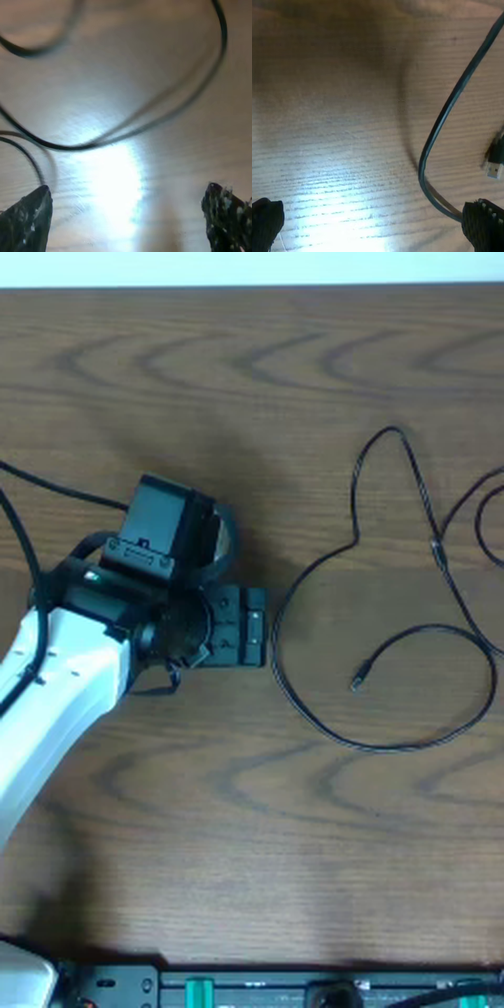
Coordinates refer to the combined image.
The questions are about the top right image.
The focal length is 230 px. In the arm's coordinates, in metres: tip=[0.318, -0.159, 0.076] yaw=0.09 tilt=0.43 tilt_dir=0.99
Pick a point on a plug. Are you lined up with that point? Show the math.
Plug: at (496, 158)
Where the gripper would land: (342, 161)
Offset right in the image ≈ 0.138 m
Offset up in the image ≈ -0.004 m
Image right, in the arm's axes = (cos(yaw), sin(yaw)) = (cos(0.09), sin(0.09)) = (0.996, 0.090)
Image up, in the arm's axes = (-sin(yaw), cos(yaw)) = (-0.090, 0.996)
Move = offset right × image right + offset up × image up = 0.138 × (0.996, 0.090) + (-0.004) × (-0.090, 0.996) = (0.138, 0.008) m
Target = tip + move = (0.318, -0.159) + (0.138, 0.008) = (0.456, -0.151) m
Length of the move = √(0.138² + 0.008²) = 0.138 m
Lined up (within 0.02 m)? 0.138 ≥ 0.02, so no
